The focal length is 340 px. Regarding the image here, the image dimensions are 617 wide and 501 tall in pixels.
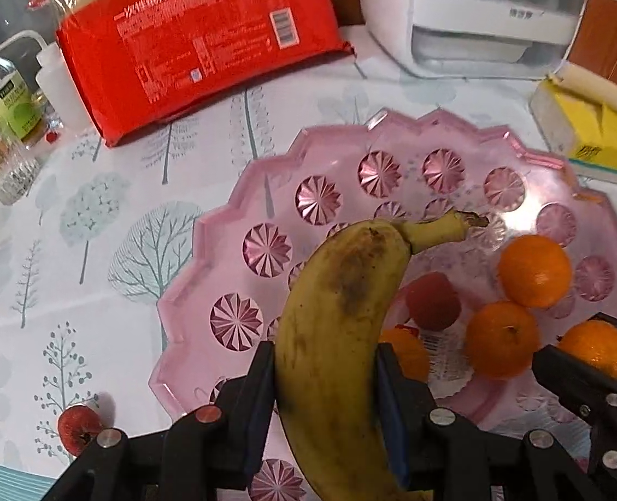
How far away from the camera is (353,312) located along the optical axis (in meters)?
0.107

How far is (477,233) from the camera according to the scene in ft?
0.666

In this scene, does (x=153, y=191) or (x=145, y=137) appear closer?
(x=153, y=191)

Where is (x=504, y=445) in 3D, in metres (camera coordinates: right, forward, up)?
(0.050, 0.064, -0.049)

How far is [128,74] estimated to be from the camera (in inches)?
10.13

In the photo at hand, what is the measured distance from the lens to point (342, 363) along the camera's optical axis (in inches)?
3.91

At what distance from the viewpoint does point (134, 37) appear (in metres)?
0.237

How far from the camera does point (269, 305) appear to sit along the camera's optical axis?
0.178m

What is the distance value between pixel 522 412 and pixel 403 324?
3.79 inches

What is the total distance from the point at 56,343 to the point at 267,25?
1.152 feet

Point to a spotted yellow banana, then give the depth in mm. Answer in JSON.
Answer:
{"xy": [339, 335], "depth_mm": 103}

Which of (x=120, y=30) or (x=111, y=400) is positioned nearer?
(x=111, y=400)

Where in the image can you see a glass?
(5,171)

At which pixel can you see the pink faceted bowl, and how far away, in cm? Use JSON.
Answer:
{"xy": [224, 220], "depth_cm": 17.0}

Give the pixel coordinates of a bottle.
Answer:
(8, 103)

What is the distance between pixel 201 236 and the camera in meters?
0.162

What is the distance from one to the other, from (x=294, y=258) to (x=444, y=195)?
106 mm

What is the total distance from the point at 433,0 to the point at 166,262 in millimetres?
321

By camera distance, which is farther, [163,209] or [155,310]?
[163,209]

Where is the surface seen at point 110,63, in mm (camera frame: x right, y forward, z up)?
(-190, 243, 181)

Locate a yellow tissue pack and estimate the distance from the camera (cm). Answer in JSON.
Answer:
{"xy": [595, 138], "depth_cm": 20.7}

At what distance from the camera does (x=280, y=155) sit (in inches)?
7.27
